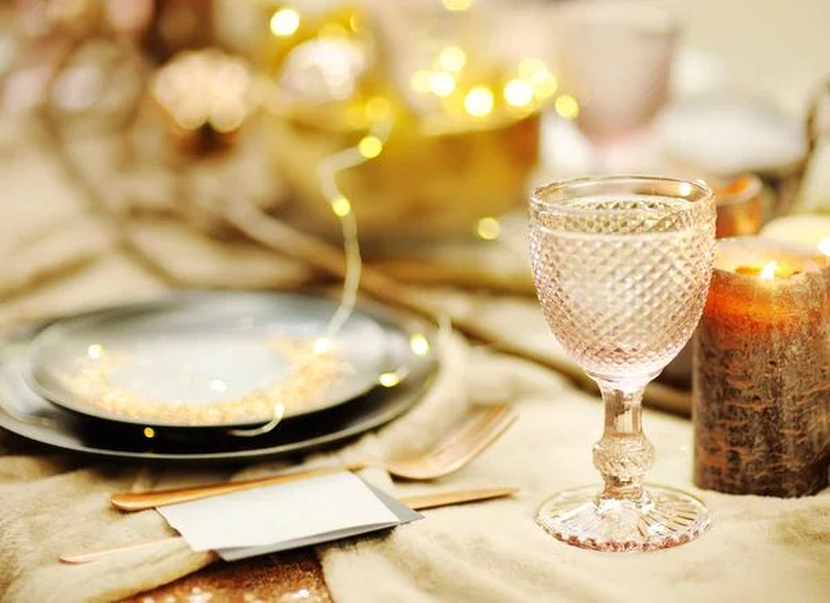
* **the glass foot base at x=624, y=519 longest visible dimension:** 7.3 cm
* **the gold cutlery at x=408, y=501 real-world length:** 20.0 cm
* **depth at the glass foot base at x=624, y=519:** 68.7 cm
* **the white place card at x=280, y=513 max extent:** 9.0 cm
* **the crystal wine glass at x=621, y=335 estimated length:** 15.3 cm
